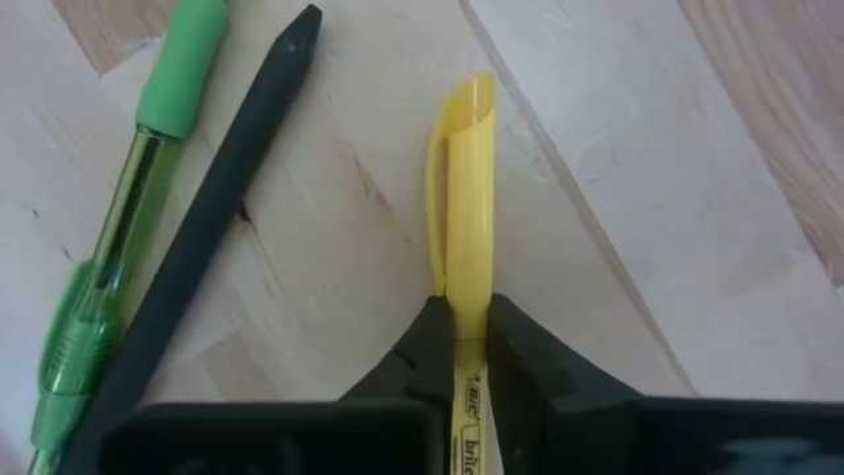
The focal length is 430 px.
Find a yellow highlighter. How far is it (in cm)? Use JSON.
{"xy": [462, 144], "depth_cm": 9.1}
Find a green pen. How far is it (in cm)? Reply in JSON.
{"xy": [83, 338], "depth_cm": 9.7}
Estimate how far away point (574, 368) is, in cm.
6.8
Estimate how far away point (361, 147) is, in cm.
9.7
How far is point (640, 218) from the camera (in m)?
0.103
